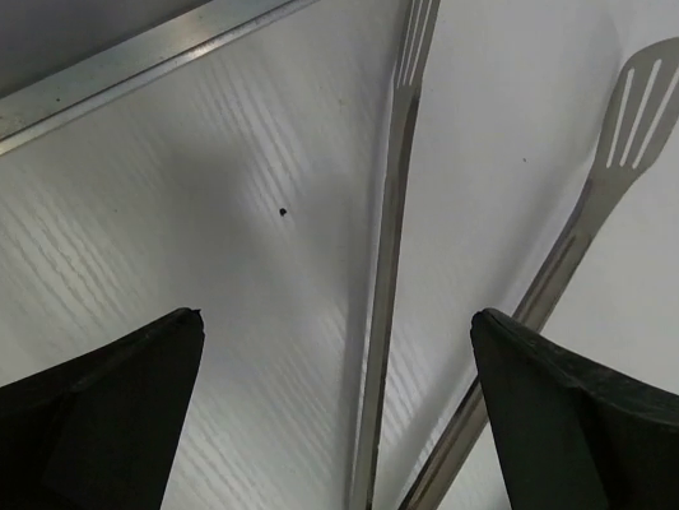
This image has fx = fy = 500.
- range offset point x=553, y=129 behind point x=175, y=395: 8.4 cm
- distance from camera to point x=581, y=203: 22.4 cm
- Euclidean point x=553, y=129–point x=175, y=395: 18.6 cm
- point x=669, y=128 range from camera: 23.0 cm
- farthest of point x=403, y=314 and point x=173, y=114: point x=403, y=314
